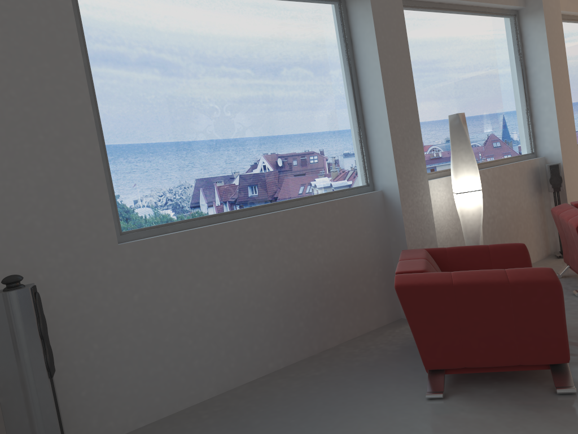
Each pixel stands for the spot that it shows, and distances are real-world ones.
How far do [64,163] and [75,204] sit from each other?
0.26 meters

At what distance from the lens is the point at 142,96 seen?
11.4ft

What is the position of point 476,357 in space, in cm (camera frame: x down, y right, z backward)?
(84, 112, -300)

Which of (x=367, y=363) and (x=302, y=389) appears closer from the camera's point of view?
(x=302, y=389)

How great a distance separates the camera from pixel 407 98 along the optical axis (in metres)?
4.49

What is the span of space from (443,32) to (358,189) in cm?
213

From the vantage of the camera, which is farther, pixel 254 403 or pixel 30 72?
pixel 254 403

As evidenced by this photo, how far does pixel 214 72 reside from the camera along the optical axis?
12.5ft

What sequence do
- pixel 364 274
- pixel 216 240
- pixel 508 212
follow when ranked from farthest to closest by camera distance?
pixel 508 212 → pixel 364 274 → pixel 216 240

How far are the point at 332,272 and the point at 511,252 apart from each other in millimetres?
1395

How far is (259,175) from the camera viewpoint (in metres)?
3.99

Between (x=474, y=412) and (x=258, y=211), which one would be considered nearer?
(x=474, y=412)

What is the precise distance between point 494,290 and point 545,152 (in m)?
3.94

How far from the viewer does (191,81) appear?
369cm

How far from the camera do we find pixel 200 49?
3.74 m

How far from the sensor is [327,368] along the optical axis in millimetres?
3734

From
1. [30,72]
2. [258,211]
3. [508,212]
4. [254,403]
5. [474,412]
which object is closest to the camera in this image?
[474,412]

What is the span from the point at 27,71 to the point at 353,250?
277cm

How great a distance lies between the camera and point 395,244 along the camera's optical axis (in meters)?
4.54

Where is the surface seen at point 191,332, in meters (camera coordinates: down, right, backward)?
(0.80, -0.68, -3.49)

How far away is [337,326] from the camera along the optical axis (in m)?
4.22

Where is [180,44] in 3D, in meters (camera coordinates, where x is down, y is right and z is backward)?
(-1.26, -0.79, -3.65)

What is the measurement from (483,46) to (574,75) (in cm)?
204
